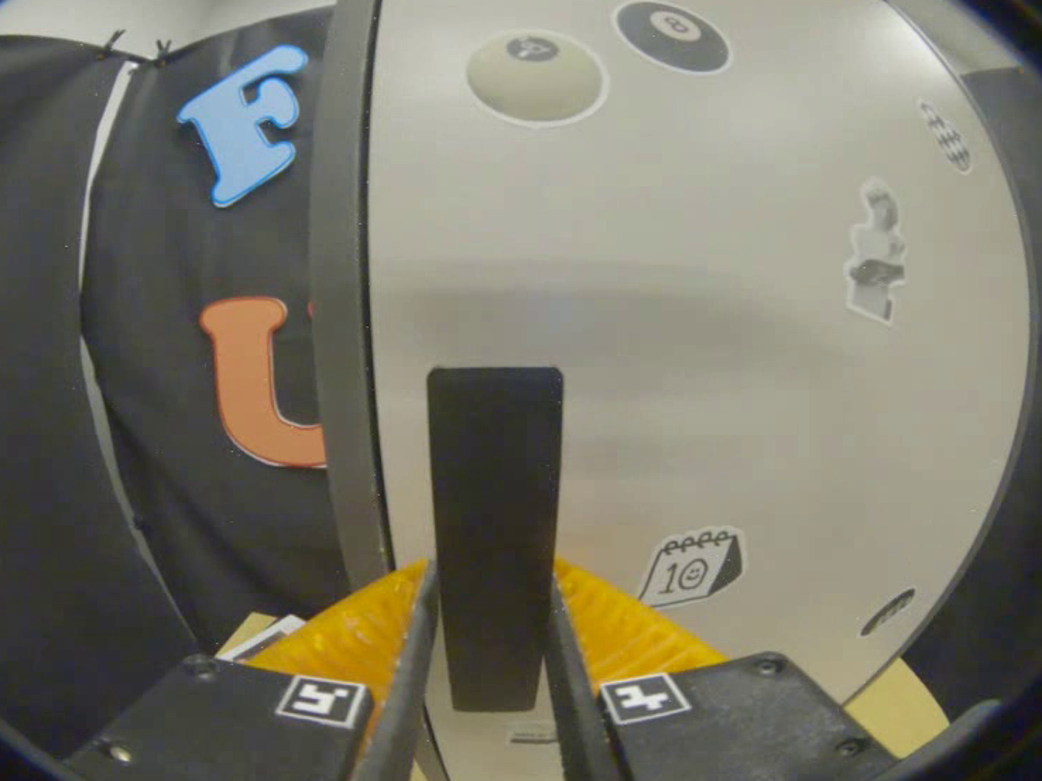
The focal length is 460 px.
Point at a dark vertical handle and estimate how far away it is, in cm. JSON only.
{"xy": [493, 404], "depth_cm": 10.5}
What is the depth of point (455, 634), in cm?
12.0
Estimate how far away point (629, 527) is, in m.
0.146
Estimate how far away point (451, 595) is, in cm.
11.7
